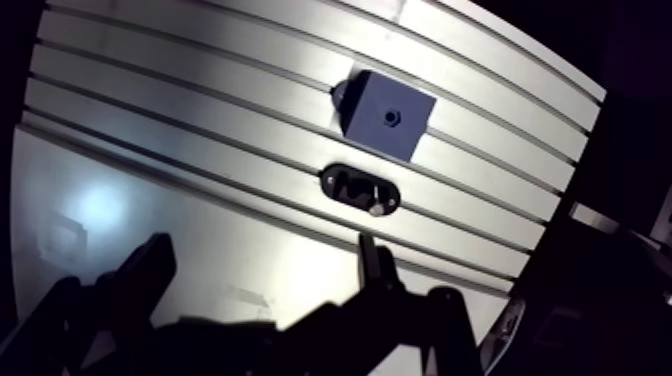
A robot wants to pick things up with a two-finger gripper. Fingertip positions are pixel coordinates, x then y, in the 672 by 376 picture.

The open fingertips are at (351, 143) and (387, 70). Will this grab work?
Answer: Yes

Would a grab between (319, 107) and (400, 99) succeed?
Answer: No

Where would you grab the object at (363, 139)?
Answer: [[364, 148], [391, 72]]

